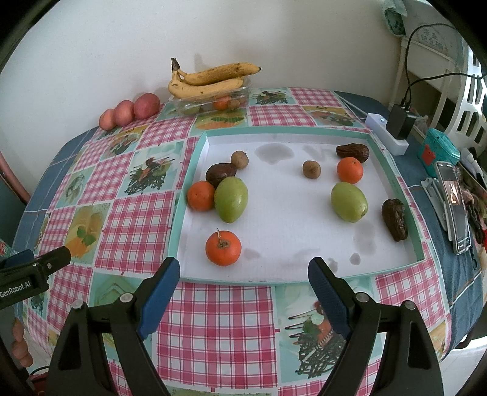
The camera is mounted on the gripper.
Would the orange go between two walls 0.9 inches apart? (yes/no)
no

How much distance separates the camera from the small brown ball (inches)? Roughly is fine.
approx. 9 inches

